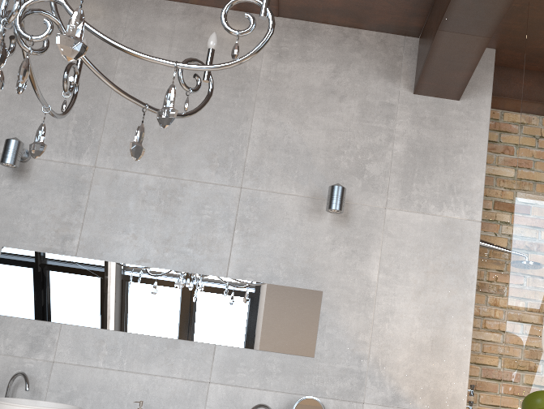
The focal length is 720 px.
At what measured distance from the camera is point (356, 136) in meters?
4.35

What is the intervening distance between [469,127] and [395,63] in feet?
1.99

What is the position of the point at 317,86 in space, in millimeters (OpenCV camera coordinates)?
(280, -725, 4424)

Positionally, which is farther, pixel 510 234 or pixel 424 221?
pixel 510 234

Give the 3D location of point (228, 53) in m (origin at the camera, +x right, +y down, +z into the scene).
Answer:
(-0.27, -0.93, 4.48)

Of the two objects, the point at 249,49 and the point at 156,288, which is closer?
the point at 156,288

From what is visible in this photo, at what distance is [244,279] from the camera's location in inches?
163

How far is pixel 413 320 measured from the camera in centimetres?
408

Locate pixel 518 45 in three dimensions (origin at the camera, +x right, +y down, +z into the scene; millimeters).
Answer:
(1532, -987, 4387)

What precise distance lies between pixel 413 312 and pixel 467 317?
31 cm

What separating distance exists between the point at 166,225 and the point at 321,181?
3.09ft

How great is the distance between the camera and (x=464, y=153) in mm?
4312

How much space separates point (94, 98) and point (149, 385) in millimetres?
1724

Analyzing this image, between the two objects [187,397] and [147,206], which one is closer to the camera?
[187,397]

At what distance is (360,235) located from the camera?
13.8 feet

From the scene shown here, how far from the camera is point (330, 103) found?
4.40 m

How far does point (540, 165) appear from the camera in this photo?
3632 millimetres

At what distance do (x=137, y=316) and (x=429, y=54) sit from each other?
220cm

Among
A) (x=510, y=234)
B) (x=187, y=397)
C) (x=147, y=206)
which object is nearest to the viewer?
(x=187, y=397)

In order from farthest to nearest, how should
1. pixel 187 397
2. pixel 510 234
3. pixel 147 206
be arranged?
pixel 510 234 > pixel 147 206 > pixel 187 397

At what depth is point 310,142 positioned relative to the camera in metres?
4.34

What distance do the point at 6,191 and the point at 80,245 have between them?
543 millimetres

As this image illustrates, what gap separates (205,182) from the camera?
14.1ft
